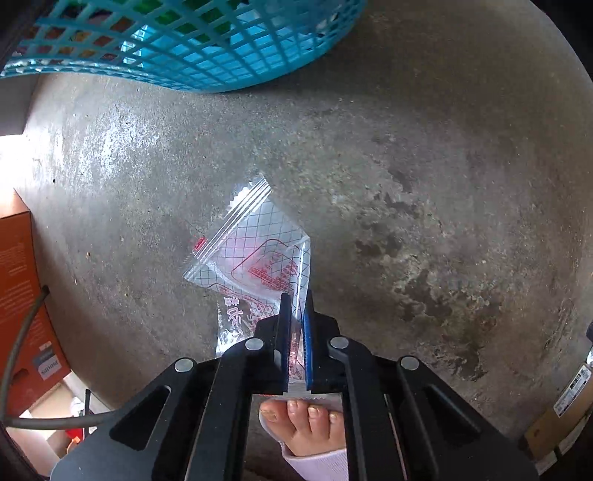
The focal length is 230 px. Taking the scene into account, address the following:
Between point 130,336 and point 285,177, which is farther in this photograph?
point 130,336

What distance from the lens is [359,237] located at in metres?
0.13

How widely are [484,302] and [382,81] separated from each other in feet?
0.54

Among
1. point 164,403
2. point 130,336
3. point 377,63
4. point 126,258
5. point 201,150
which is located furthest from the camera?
point 130,336

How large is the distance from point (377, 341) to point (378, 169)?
11.4 centimetres

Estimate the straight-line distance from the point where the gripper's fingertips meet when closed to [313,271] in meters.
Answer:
0.03

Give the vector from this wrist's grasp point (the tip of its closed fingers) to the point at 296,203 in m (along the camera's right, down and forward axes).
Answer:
(0.000, -0.060, 0.003)

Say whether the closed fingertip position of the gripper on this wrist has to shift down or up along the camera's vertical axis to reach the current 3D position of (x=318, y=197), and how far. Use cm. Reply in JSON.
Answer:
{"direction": "up", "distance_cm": 6.3}

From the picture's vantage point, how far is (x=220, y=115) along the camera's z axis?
12.7 cm

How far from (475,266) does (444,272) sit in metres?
0.03

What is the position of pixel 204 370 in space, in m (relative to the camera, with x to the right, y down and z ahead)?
(-0.031, 0.044, 0.065)

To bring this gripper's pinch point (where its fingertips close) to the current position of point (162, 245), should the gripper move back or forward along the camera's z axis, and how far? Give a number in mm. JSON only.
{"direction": "forward", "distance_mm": 29}

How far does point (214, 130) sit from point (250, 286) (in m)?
0.10

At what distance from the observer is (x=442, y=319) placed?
0.13 metres

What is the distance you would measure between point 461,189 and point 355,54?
0.350ft

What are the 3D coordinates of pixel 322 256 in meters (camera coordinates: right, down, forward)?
(0.017, 0.007, 0.136)

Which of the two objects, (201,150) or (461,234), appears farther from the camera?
(201,150)

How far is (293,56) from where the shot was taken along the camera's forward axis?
0.10 metres

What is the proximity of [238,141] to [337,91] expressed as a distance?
68 mm

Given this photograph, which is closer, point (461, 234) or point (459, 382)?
point (461, 234)

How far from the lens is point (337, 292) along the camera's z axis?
0.458 ft

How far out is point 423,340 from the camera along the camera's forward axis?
135 millimetres

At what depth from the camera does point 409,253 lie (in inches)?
4.93

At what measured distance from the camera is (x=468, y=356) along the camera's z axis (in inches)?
5.14

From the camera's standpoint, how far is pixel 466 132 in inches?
3.90

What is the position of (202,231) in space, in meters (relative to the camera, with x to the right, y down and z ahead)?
(-0.063, -0.009, 0.148)

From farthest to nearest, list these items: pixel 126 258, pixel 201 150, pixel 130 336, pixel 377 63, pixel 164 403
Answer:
pixel 130 336 > pixel 126 258 > pixel 201 150 > pixel 377 63 > pixel 164 403
